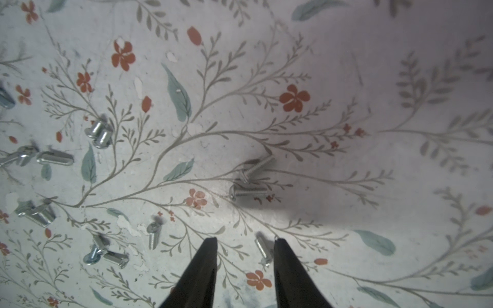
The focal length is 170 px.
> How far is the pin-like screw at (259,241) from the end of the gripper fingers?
2.6 centimetres.
